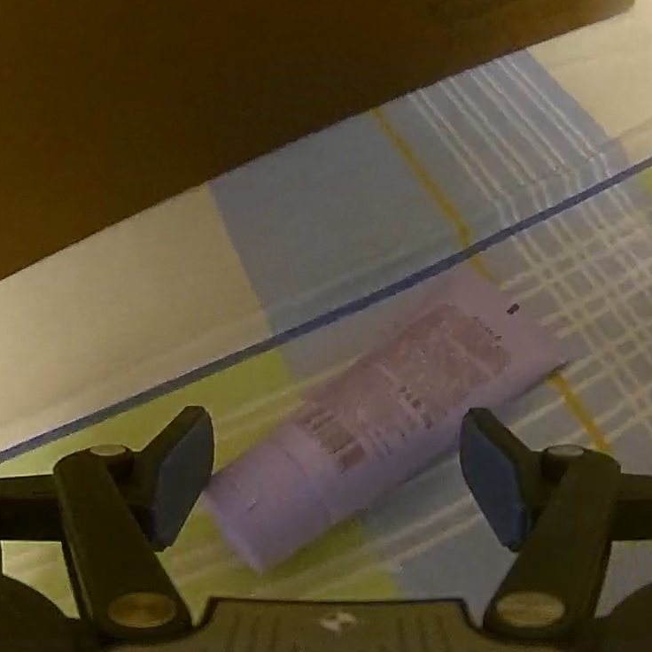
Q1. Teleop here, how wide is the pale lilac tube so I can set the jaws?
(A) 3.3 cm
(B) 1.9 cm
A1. A

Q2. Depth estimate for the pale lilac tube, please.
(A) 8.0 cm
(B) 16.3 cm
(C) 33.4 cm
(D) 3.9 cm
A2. B

